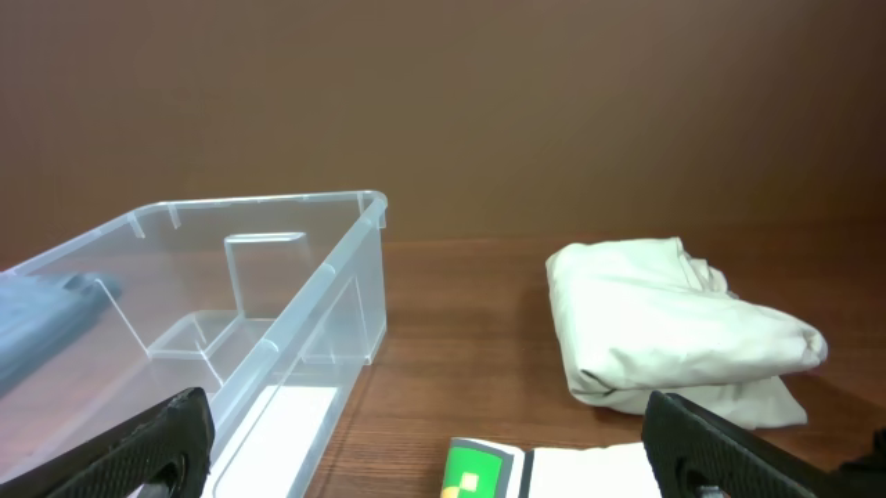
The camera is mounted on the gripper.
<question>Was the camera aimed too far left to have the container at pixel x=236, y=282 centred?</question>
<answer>no</answer>
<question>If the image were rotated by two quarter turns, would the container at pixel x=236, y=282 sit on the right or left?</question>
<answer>right</answer>
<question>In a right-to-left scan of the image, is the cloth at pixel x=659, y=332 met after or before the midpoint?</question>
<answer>before</answer>
